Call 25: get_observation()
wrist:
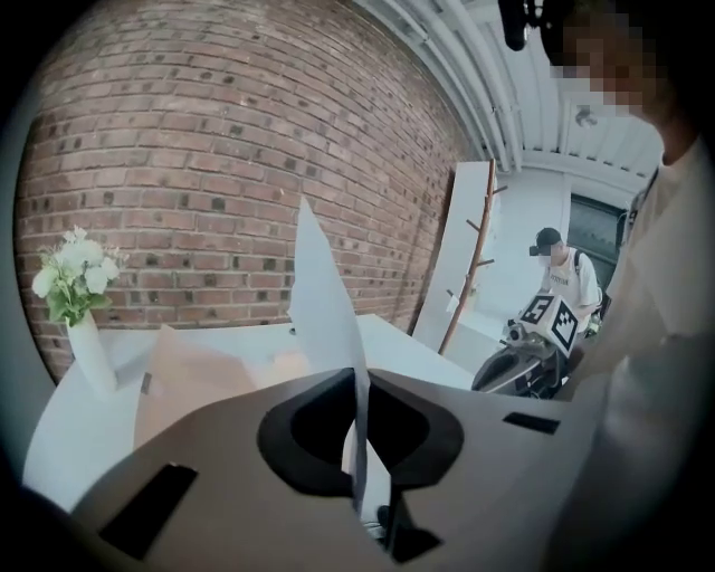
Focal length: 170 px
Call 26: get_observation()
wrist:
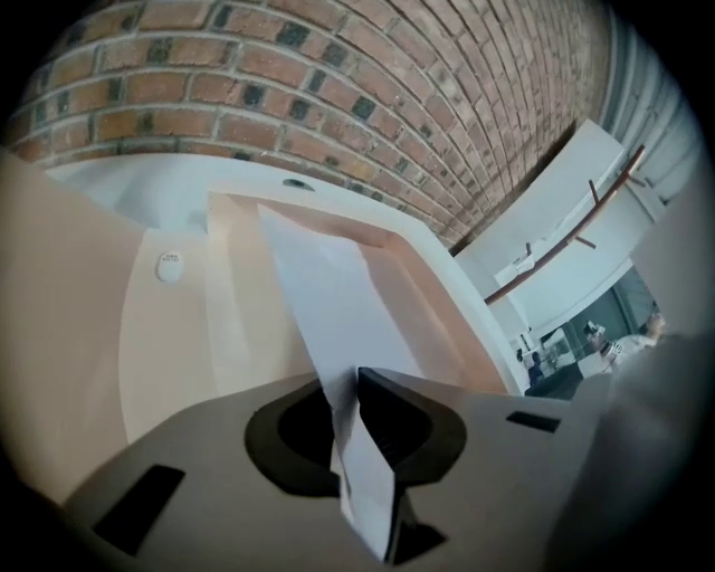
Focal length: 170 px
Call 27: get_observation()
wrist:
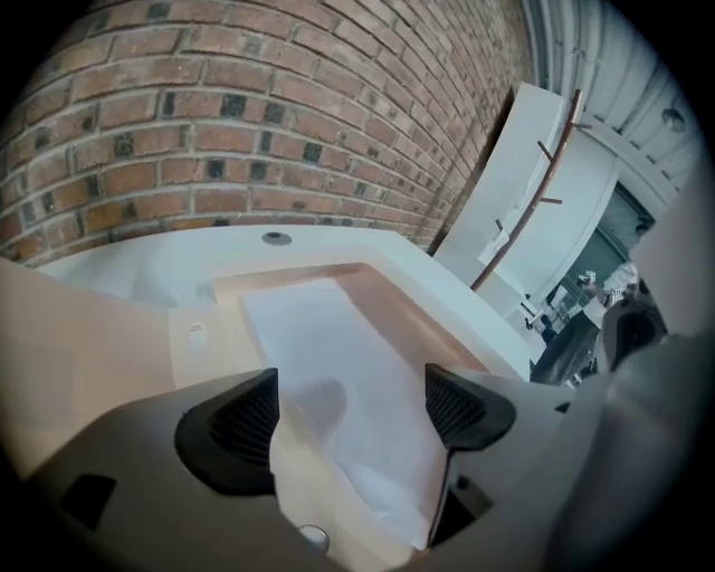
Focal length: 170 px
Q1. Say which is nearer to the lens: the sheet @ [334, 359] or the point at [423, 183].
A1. the sheet @ [334, 359]

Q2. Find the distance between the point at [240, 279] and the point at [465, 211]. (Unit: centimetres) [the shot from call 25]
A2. approx. 137.7 cm

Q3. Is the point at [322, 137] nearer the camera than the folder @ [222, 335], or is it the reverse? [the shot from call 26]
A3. the folder @ [222, 335]

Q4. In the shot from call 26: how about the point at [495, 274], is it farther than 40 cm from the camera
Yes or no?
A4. yes

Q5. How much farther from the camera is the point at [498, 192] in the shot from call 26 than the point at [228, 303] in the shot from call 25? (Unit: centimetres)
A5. 16.5 cm

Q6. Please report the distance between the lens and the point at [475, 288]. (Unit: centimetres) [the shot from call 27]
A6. approx. 66.2 cm

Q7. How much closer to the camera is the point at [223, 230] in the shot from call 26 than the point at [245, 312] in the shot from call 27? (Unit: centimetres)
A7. 4.0 cm

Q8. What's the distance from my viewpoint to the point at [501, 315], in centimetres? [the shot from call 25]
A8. approx. 166.3 cm

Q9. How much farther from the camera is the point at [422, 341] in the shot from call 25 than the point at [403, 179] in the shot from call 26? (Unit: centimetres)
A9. 82.5 cm

